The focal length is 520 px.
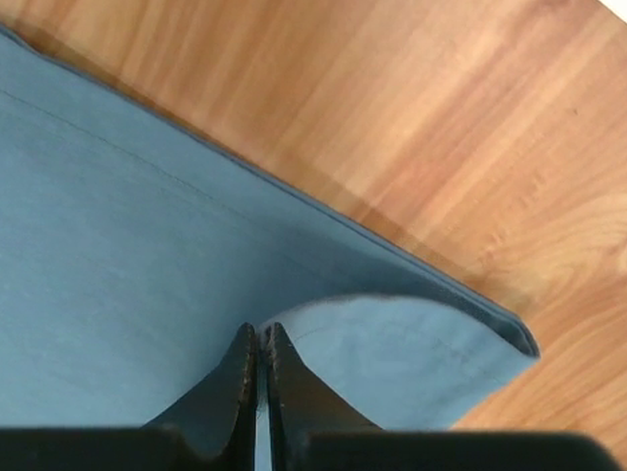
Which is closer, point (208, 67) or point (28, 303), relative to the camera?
point (208, 67)

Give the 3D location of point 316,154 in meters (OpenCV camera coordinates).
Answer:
(0.001, -0.027, 0.181)

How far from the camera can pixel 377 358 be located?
0.708 feet

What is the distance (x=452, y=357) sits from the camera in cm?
21.3

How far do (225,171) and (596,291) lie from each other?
0.150m

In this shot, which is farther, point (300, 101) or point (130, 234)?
point (130, 234)

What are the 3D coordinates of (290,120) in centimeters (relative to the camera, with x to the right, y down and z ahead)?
(-0.8, -3.8, 17.5)

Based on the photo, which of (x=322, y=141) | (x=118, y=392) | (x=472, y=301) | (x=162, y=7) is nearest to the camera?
(x=162, y=7)

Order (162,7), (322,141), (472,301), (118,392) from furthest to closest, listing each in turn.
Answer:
(118,392)
(472,301)
(322,141)
(162,7)

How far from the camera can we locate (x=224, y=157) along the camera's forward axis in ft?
0.588

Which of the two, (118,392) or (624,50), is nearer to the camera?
(624,50)

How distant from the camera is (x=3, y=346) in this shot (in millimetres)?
220

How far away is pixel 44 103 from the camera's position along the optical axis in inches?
6.55

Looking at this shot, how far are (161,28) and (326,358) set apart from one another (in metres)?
0.139

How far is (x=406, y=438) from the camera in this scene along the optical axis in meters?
0.034

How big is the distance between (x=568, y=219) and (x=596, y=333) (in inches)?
2.26

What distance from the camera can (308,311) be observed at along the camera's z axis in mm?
206

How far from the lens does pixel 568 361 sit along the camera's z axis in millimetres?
227

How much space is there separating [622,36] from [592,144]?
0.033 meters

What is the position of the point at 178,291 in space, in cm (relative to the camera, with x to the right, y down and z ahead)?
(-5.5, 2.3, 20.6)

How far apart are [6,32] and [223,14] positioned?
0.069 meters

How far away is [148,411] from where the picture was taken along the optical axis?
0.785 ft

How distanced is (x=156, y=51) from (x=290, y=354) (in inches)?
4.25
